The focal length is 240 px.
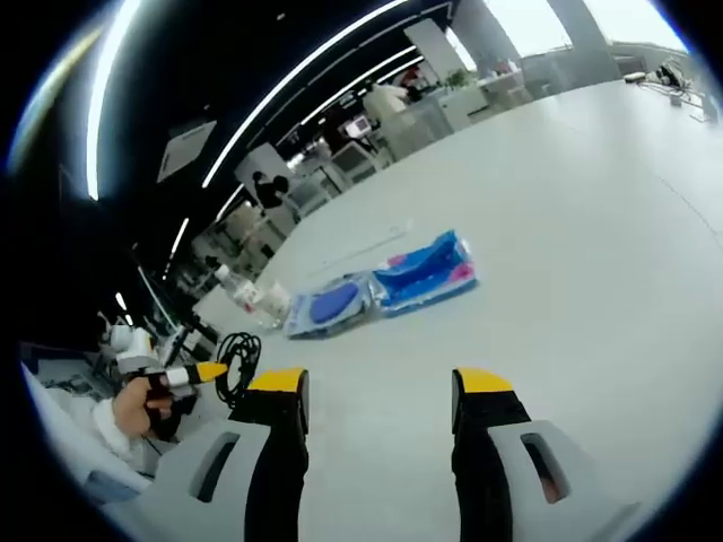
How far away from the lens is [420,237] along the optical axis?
40.4 cm

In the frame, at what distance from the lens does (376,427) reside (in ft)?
0.64

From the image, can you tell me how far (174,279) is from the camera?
13.043 ft

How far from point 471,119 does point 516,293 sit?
360.4 cm

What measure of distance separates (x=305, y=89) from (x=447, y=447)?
629.3 cm

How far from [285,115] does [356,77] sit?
2.01 metres

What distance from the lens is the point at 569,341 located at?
0.14 meters

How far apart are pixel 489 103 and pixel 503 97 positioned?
330 millimetres

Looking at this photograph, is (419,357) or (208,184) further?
(208,184)

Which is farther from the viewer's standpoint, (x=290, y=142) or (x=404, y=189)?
(x=290, y=142)

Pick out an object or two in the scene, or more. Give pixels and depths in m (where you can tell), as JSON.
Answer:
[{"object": "cable", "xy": [240, 361]}, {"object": "blue packets", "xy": [427, 269], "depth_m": 0.307}]

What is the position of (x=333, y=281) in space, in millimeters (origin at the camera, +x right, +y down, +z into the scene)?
(-79, 34, 461)

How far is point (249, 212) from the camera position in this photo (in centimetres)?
480.2

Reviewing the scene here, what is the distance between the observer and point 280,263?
0.87m

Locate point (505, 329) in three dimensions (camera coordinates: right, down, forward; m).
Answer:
(0.123, 0.061, 0.195)

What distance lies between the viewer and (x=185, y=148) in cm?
237.5

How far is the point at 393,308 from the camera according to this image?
30.4 cm

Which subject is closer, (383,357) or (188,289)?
(383,357)
